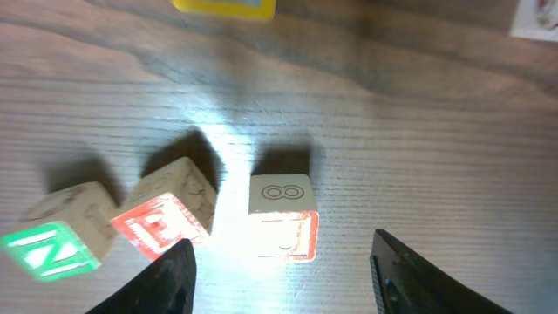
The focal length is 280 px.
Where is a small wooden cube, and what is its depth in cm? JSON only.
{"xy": [58, 242], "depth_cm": 11.9}
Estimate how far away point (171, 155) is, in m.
0.14
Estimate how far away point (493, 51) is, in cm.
12.1
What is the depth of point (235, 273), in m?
0.18
